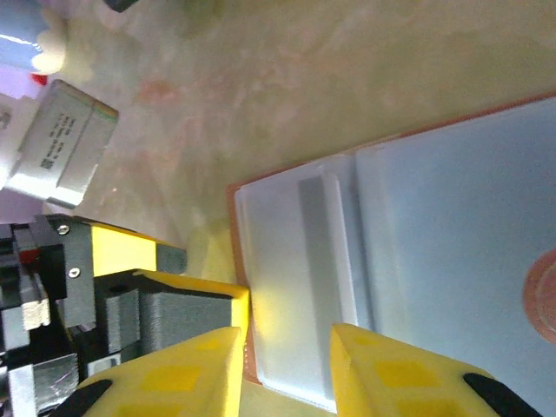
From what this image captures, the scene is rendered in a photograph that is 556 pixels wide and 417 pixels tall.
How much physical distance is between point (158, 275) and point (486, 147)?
12.2 cm

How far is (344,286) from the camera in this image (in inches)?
4.94

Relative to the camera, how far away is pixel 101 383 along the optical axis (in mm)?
63

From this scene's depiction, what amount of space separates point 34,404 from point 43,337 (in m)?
0.021

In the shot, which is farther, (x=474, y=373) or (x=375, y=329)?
(x=375, y=329)

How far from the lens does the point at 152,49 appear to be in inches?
10.39

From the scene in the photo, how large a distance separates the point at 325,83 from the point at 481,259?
3.70 inches

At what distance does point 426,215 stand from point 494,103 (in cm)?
3.9

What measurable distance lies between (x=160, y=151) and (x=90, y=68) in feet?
0.660

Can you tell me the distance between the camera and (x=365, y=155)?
0.122 meters

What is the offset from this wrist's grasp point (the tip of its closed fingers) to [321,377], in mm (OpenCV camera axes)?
(14, 30, 40)

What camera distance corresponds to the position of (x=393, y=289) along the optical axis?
11.3 cm

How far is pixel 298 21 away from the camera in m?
0.158

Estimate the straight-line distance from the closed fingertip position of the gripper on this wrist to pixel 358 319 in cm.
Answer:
3.9

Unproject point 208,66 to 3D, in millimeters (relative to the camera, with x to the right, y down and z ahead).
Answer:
(-45, -89, 210)

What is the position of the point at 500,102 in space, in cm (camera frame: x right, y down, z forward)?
(6.7, -3.2, 10.1)

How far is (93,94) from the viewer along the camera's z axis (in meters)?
0.361

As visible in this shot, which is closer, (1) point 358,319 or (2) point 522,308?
(2) point 522,308

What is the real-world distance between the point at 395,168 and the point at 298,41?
8.5cm

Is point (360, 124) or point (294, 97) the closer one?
point (360, 124)

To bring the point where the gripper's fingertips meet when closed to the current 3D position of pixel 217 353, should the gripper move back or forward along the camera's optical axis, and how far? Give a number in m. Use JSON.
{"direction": "back", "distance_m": 0.018}

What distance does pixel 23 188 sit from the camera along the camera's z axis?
4.69 inches

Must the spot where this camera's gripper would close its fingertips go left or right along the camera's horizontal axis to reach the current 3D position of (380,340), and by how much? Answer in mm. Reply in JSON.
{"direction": "right", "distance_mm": 22}

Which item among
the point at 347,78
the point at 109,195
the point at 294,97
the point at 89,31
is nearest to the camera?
the point at 347,78

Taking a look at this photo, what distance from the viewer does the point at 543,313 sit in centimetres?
8.5

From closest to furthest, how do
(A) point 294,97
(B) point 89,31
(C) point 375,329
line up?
(C) point 375,329 < (A) point 294,97 < (B) point 89,31

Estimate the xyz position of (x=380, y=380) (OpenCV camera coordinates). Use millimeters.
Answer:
(19, 32, 63)
